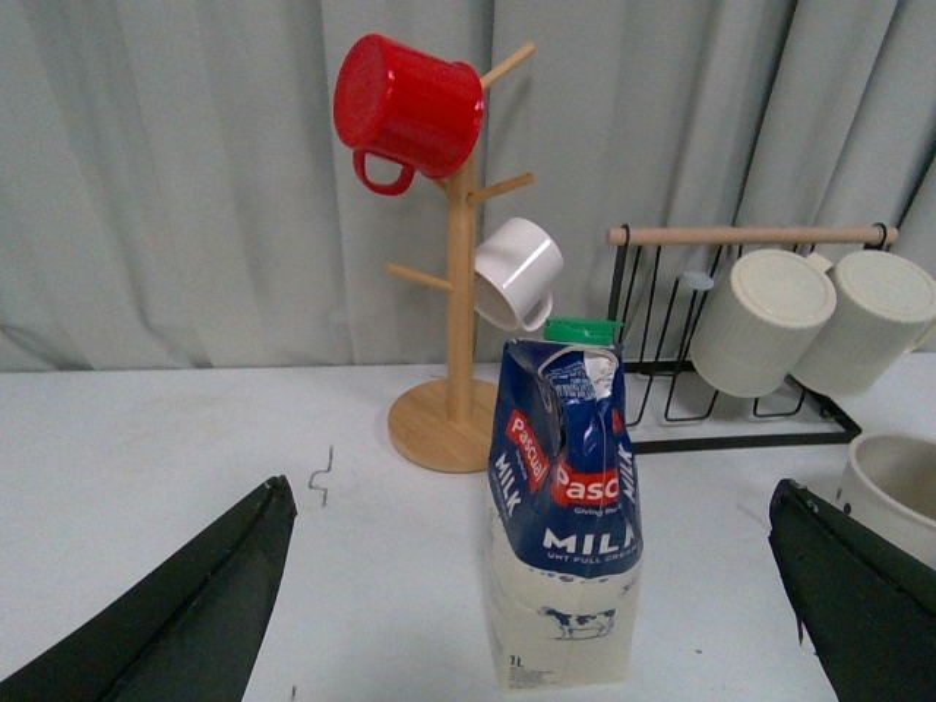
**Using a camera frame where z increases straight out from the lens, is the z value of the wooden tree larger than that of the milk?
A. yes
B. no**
A.

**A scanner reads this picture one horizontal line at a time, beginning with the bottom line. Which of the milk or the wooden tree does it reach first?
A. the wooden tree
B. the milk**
B.

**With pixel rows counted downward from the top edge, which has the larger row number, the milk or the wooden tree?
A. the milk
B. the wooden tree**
A.

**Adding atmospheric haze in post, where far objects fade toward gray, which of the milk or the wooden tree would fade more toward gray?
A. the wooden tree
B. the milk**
A.

